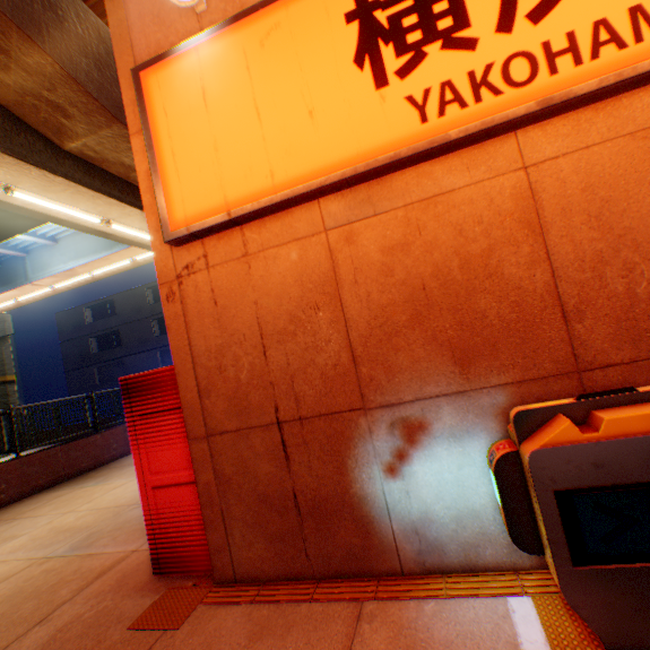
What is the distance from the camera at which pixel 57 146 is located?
7.00 meters

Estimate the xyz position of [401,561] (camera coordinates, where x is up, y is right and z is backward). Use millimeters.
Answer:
(-1837, 597, -2807)

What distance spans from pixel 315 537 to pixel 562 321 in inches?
99.8

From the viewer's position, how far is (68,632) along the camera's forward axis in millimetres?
3016

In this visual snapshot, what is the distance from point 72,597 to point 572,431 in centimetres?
466

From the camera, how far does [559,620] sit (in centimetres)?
210

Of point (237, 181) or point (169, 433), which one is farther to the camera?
point (169, 433)

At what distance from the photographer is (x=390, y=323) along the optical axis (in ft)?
9.37

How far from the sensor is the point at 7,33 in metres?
5.21

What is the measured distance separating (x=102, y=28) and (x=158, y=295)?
96.7 ft

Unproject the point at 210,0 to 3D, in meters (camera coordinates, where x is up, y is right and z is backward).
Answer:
(2.99, -1.05, -3.34)

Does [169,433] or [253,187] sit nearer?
[253,187]

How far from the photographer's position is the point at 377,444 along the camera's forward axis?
287 cm

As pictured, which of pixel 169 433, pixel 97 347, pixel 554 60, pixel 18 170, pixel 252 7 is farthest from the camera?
pixel 97 347

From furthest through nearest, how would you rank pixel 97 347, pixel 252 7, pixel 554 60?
pixel 97 347 → pixel 252 7 → pixel 554 60

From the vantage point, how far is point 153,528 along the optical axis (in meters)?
3.65

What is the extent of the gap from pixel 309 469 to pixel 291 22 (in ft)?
12.0

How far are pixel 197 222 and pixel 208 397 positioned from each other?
1.56 metres

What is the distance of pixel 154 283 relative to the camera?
33.1 metres

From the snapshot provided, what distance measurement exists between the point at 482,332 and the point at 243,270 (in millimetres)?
2033

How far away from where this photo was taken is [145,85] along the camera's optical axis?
3298 mm

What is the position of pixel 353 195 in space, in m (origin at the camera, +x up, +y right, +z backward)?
(1.06, 0.23, -2.95)

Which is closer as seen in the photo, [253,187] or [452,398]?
[452,398]
